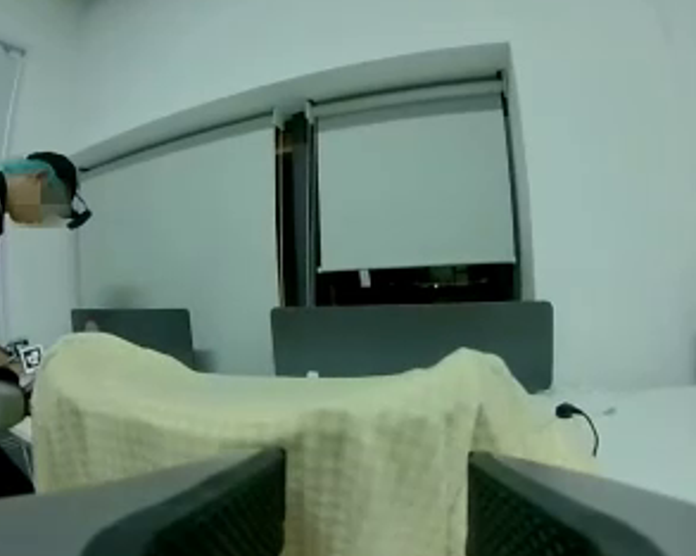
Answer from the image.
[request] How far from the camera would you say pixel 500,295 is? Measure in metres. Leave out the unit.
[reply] 1.136
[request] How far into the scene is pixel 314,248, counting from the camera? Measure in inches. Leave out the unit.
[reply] 51.2
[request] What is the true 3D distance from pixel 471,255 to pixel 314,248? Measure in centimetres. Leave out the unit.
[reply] 55.2
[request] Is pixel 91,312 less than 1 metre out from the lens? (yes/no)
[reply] no
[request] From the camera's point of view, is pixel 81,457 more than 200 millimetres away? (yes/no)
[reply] no
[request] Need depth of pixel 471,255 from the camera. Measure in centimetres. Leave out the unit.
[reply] 113.1
